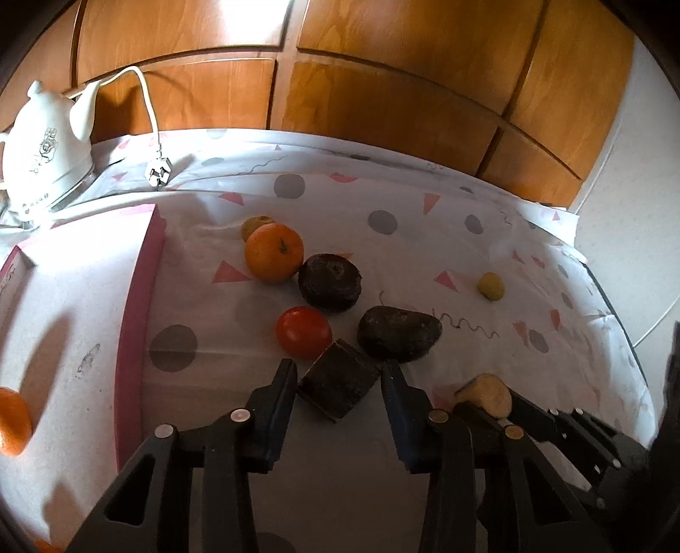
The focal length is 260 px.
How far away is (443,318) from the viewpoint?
0.643 feet

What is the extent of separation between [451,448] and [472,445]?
0.011 metres

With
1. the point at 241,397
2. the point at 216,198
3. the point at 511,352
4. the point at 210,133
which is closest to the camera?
the point at 241,397

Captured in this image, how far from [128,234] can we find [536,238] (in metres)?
0.534

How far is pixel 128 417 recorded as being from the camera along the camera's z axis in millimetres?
78

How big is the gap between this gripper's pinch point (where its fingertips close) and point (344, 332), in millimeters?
37

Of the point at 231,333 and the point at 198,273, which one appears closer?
the point at 231,333

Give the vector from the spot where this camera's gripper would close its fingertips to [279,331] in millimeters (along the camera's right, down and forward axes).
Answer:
(-31, -16, 7)

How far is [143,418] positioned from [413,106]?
48.0 centimetres

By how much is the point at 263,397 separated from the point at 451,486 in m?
0.071

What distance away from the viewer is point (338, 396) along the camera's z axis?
117mm

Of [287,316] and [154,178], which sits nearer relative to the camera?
[287,316]

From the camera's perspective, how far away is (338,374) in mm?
116

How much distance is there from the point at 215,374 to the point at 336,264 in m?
0.103

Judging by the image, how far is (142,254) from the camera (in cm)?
12.7

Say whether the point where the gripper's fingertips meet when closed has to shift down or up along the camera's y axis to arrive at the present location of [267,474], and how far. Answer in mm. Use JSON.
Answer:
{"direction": "down", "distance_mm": 48}

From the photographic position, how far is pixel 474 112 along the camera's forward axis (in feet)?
1.060

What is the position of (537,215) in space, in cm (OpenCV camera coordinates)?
(43.8, -17.7, 42.9)

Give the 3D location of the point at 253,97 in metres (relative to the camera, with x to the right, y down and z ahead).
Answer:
(-0.123, -0.289, 0.282)

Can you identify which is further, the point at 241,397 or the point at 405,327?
the point at 405,327

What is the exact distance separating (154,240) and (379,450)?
19.7 centimetres

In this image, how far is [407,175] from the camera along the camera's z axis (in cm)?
34.8

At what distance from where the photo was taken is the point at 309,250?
0.209 meters

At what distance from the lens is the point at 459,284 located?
0.231 metres

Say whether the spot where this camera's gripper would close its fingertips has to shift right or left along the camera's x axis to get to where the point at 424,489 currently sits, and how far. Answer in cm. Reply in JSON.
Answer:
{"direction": "right", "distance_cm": 4.6}

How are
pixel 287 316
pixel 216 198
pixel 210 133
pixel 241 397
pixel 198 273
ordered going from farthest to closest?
pixel 210 133, pixel 216 198, pixel 198 273, pixel 287 316, pixel 241 397

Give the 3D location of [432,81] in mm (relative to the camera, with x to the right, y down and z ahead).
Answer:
(149, -337, 284)
